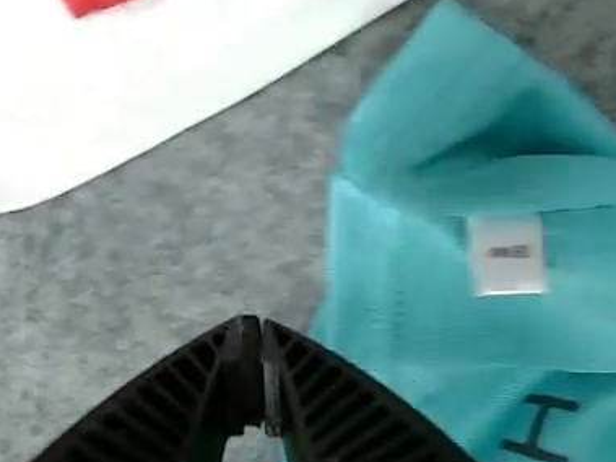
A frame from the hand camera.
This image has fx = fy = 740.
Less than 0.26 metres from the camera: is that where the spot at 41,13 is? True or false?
true
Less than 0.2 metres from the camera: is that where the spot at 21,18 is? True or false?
true
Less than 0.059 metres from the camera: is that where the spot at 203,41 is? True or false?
false
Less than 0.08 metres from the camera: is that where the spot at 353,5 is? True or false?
false
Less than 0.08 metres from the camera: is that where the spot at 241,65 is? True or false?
false
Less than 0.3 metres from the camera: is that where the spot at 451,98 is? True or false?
true
